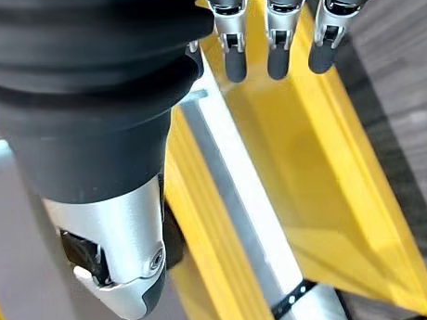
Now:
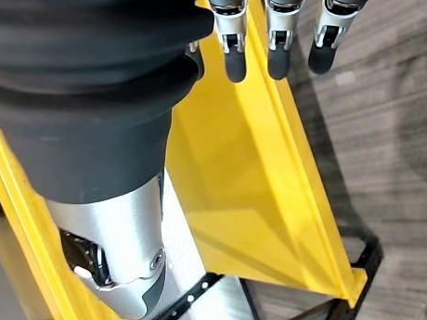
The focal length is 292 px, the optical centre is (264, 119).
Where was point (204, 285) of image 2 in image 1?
[302, 289]
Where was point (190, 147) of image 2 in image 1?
[284, 176]
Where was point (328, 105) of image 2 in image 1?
[405, 139]
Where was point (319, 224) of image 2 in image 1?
[401, 251]
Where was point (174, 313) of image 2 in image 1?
[280, 311]
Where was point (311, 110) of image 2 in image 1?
[389, 143]
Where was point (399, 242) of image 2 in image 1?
out of view
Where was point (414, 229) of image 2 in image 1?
out of view
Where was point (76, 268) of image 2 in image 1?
on the gripper
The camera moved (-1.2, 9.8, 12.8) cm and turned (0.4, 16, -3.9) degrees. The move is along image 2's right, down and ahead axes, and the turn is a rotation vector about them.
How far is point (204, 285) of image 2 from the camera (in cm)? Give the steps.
In image 1: (302, 289)
Lens distortion: small
Without the rotation = (302, 289) rotated by (-0.4, -16, 3.9) degrees = (208, 293)
Shift in y = 293 − 285 = 8 px, too small to triangulate
Depth by eye ≈ 80.3 cm
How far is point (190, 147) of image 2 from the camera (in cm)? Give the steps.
In image 1: (284, 176)
Lens distortion: small
Without the rotation = (284, 176) rotated by (-0.4, -16, 3.9) degrees = (197, 178)
Shift in y = 178 − 147 = 31 px
Pixels from centre = 178 − 119 = 59 px
Depth = (focal length × move down − pixels from centre × move ahead) / shift = (292 × 9.8 − 59 × 12.8) / 31 = (2861.6 − 755.2) / 31 = 2106.4 / 31 = 67.9 cm
